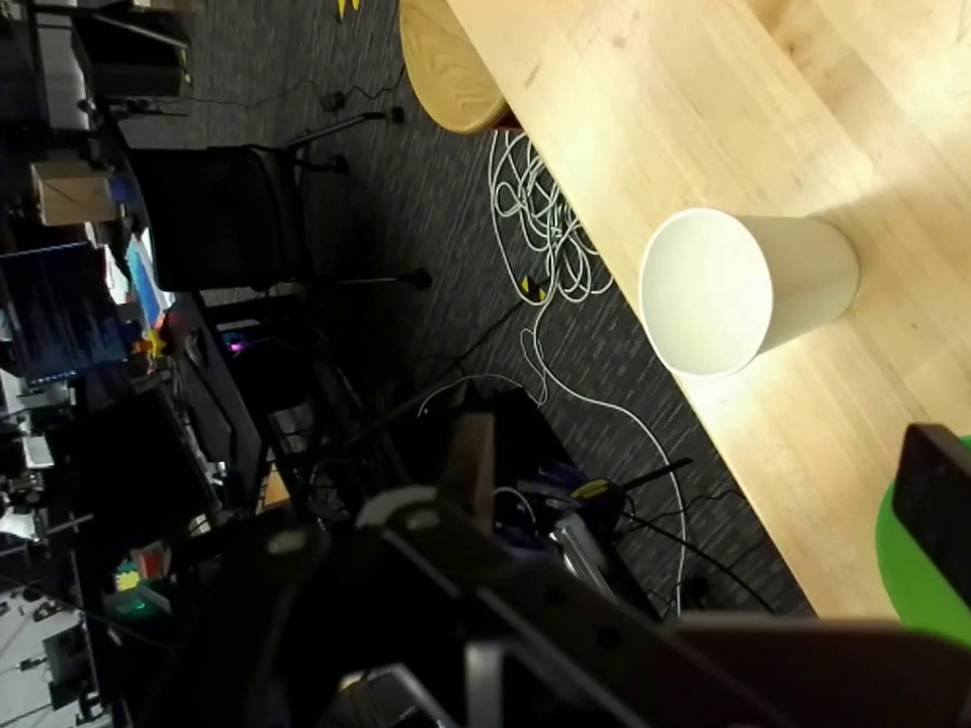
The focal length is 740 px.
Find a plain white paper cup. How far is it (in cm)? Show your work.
Position in the image: (748, 279)
Opposite edges: (641, 286), (848, 306)
Apparent size = sqrt((848 - 641)**2 + (306 - 286)**2) = 208 px
True size ~ 10.4 cm
Depth = focal length * true size / apparent size = 740 * 10.4 / 208 = 37.0 cm
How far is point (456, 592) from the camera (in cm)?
9.4
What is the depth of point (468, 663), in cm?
9.7
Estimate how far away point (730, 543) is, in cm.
184.2
